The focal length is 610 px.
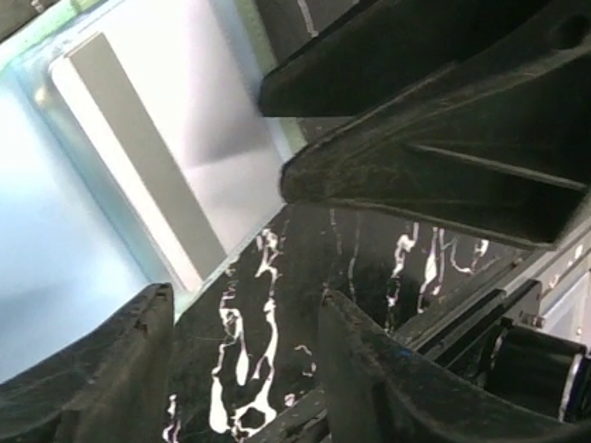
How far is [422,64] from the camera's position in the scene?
199mm

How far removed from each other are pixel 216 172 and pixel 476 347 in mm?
307

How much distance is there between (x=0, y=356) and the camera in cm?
15.0

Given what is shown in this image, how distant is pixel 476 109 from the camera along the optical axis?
0.158 metres

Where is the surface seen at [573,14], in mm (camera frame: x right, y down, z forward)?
(62, -46, 140)

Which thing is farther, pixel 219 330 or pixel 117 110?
pixel 219 330

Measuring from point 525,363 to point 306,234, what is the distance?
251mm

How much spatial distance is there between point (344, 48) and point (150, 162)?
7.0 cm

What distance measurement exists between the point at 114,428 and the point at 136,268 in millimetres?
98

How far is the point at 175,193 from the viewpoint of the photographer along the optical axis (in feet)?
0.604

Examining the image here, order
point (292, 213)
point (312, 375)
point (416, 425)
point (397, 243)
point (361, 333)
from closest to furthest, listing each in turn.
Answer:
point (416, 425) < point (361, 333) < point (292, 213) < point (312, 375) < point (397, 243)

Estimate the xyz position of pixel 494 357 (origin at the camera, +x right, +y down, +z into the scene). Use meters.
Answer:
(0.143, 0.098, 0.449)

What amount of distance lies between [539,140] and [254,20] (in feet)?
0.335

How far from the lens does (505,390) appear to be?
44.2cm

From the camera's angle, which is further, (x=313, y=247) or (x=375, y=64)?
(x=313, y=247)

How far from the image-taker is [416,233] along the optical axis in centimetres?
34.6

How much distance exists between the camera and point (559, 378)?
1.370 feet

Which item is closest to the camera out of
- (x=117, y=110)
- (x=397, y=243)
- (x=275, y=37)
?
(x=117, y=110)

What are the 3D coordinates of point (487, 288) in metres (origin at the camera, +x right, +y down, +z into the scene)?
(0.140, 0.050, 0.459)

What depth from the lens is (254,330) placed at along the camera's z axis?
0.805 feet

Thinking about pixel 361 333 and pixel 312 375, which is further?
pixel 312 375

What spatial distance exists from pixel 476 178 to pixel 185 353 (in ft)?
0.379

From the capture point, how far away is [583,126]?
16.0cm
